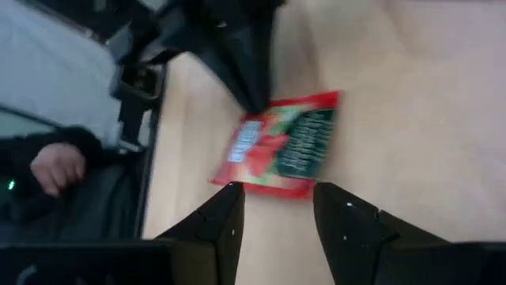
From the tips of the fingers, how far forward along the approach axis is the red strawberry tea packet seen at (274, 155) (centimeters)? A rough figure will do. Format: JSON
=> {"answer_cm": 4}
